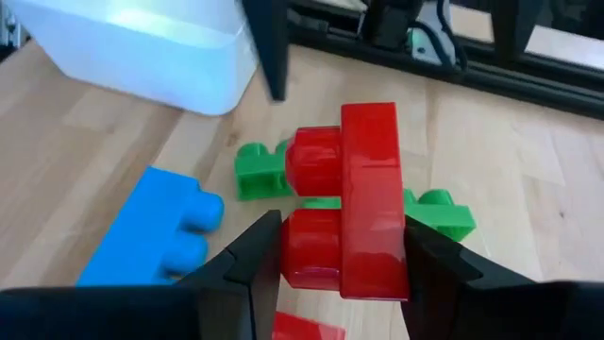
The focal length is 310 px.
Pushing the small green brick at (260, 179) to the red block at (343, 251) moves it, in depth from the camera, closer
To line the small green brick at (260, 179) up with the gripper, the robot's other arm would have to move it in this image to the right.
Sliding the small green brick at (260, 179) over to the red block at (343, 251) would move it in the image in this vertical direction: down.
